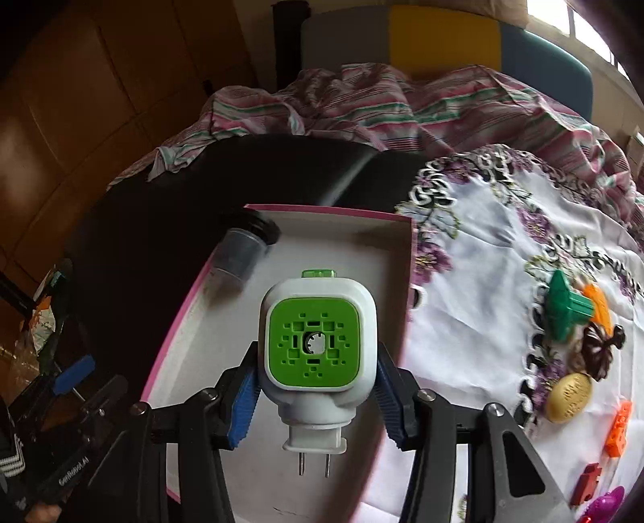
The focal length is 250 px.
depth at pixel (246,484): 0.138 metres
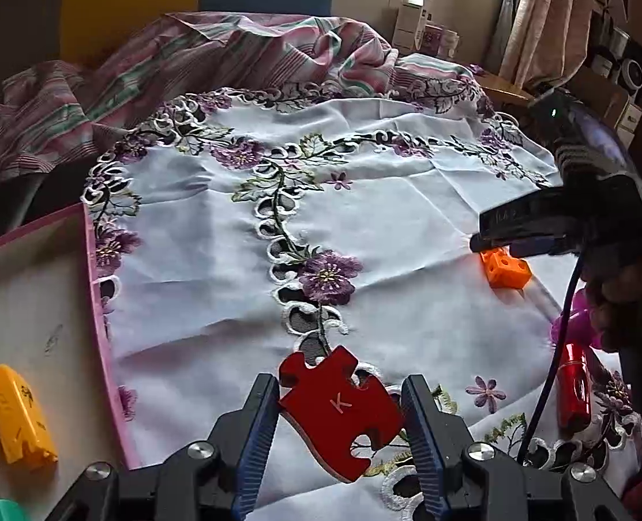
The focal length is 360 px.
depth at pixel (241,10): 0.753 metres
